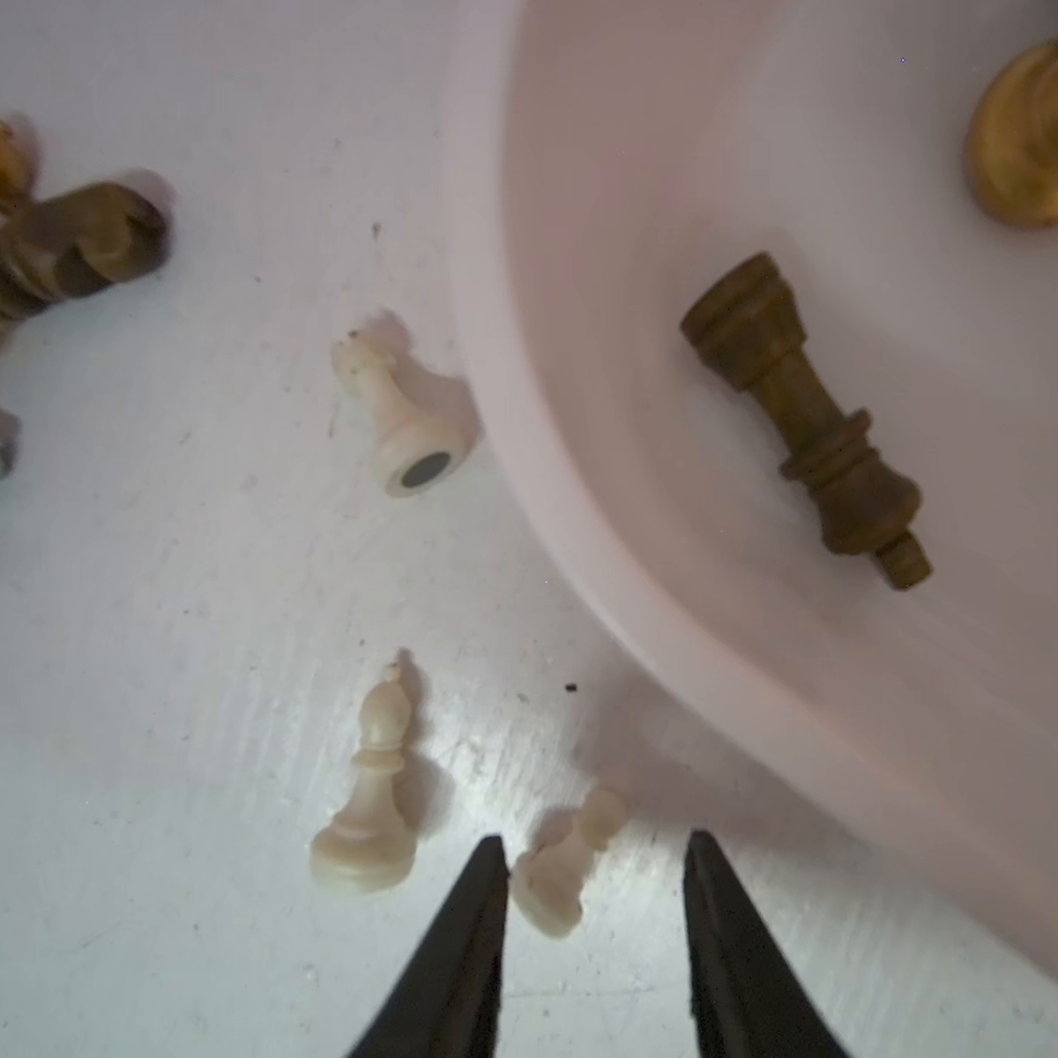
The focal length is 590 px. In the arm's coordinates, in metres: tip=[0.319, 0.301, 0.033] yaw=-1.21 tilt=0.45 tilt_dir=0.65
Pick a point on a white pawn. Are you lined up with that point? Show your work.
White pawn: pixel (560, 870)
Spot straight below the gripper: (621, 787)
Offset right in the picture ≈ -0.013 m
Offset up in the picture ≈ -0.018 m
Picture right, in the arm's axes = (cos(yaw), sin(yaw)) = (cos(-1.21), sin(-1.21)) = (0.353, -0.936)
Picture up, in the arm's axes = (-sin(yaw), cos(yaw)) = (0.936, 0.353)
Move = offset right * picture right + offset up * picture up = -0.013 * (0.353, -0.936) + (-0.018) * (0.936, 0.353) = (-0.021, 0.006) m
New position = tip + move = (0.319, 0.301) + (-0.021, 0.006) = (0.298, 0.307) m
Distance to move = sqrt((-0.021)^2 + 0.006^2) = 0.022 m
Lined up (within 0.02 m)? 0.022 >= 0.02, so no
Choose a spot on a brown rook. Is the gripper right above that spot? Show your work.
Brown rook: pixel (798, 413)
Spot straight below the gripper: (621, 787)
Offset right in the picture ≈ 0.031 m
Offset up in the picture ≈ 0.068 m
Picture right, in the arm's axes = (cos(yaw), sin(yaw)) = (cos(-1.21), sin(-1.21)) = (0.353, -0.936)
Picture up, in the arm's axes = (-sin(yaw), cos(yaw)) = (0.936, 0.353)
Move = offset right * picture right + offset up * picture up = 0.031 * (0.353, -0.936) + 0.068 * (0.936, 0.353) = (0.075, -0.005) m
New position = tip + move = (0.319, 0.301) + (0.075, -0.005) = (0.394, 0.296) m
Distance to move = sqrt(0.075^2 + (-0.005)^2) = 0.075 m
Lined up (within 0.02 m)? 0.075 >= 0.02, so no
